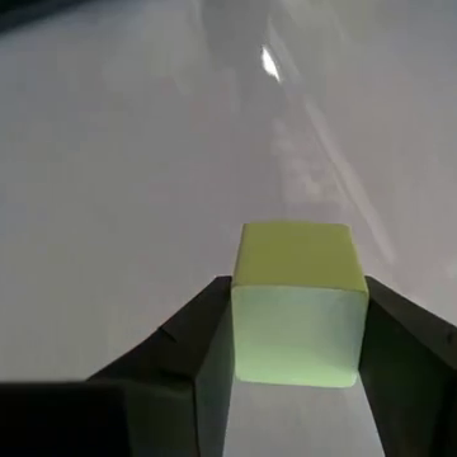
**Question:** How far should the jaws open to grab the small yellow-green cube (mm)?
**Answer:** 29 millimeters

